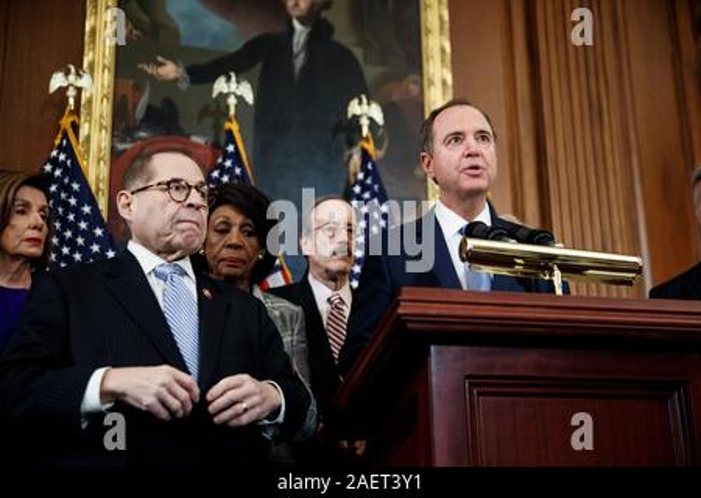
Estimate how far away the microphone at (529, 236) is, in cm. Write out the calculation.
Edges: (509, 231), (555, 240)
Actual size parallel to the image plane ~ 12.7 cm
Apparent size = sqrt((555 - 509)**2 + (240 - 231)**2) = 47 px
Focal length ~ 1020 px
Distance = focal length * actual size / apparent size = 1020 * 12.7 / 47 = 275.6 cm
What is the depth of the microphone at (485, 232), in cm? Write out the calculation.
Edges: (463, 233), (513, 240)
Actual size parallel to the image plane ~ 13.4 cm
Apparent size = sqrt((513 - 463)**2 + (240 - 233)**2) = 50 px
Distance = focal length * actual size / apparent size = 1020 * 13.4 / 50 = 273.4 cm
